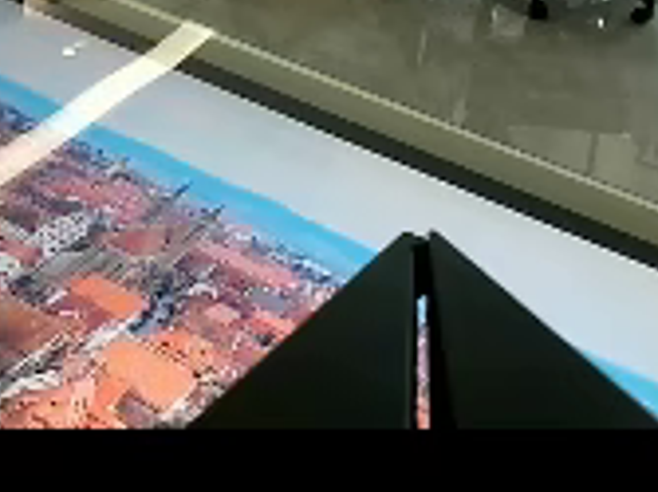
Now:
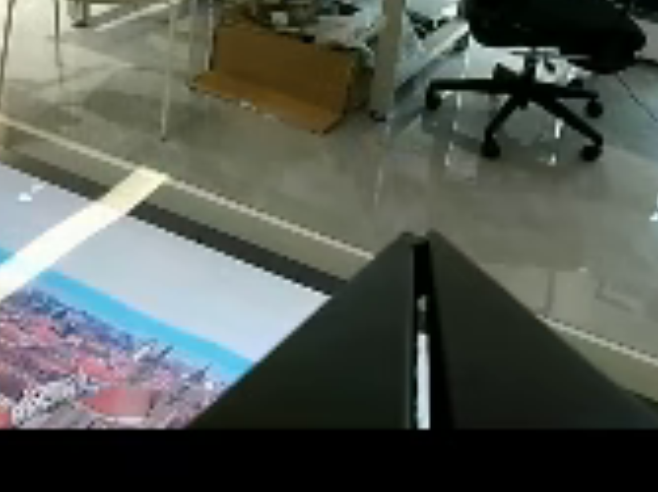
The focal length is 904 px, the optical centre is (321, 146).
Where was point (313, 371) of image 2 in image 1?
on the gripper
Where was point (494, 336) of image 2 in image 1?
on the gripper
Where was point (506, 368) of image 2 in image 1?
on the gripper
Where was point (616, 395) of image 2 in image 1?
on the gripper
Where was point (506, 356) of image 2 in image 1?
on the gripper
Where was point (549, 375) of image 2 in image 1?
on the gripper
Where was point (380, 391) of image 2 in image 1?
on the gripper
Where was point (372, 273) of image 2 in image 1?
on the gripper
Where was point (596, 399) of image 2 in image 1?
on the gripper
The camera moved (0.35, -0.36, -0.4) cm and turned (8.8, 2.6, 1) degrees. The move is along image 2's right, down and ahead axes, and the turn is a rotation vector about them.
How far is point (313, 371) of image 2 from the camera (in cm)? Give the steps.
Same point in image 1: it moves with the camera, so can't triangulate
Estimated depth: about 11.0 cm
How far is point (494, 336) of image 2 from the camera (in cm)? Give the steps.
Same point in image 1: it moves with the camera, so can't triangulate
Estimated depth: about 12.0 cm
